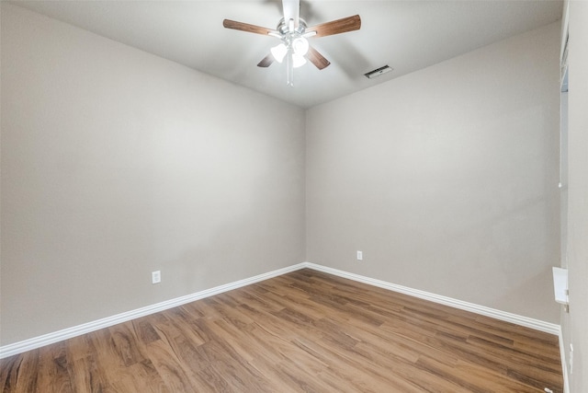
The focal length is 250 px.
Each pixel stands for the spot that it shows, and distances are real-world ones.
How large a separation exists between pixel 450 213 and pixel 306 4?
236 centimetres

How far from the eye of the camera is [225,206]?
3102 millimetres

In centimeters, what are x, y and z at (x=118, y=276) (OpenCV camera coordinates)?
(-163, 74, 232)

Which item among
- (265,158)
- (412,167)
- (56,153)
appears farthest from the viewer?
(265,158)

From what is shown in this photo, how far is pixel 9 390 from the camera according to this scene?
1528 millimetres

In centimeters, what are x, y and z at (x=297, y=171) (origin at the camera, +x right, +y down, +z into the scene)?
(5, -39, 394)

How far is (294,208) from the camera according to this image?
154 inches

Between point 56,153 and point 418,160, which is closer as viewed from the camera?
point 56,153

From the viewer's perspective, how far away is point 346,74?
2.92 metres

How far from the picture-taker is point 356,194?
3412 mm

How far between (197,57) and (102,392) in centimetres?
283

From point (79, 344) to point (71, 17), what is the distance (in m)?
2.60

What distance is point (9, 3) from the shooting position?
1.85m

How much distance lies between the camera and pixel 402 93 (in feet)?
9.70

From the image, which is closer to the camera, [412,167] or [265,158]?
[412,167]

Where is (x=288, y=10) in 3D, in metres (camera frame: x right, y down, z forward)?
(-0.04, -1.32, 1.78)

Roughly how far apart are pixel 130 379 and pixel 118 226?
128 centimetres

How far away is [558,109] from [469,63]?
2.82 feet

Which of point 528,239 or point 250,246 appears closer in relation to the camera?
point 528,239

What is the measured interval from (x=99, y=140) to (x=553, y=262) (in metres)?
4.00

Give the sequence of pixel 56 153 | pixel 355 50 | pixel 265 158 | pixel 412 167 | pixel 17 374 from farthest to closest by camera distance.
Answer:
pixel 265 158, pixel 412 167, pixel 355 50, pixel 56 153, pixel 17 374

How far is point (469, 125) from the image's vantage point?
2492 millimetres

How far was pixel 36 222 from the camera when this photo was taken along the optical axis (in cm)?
195
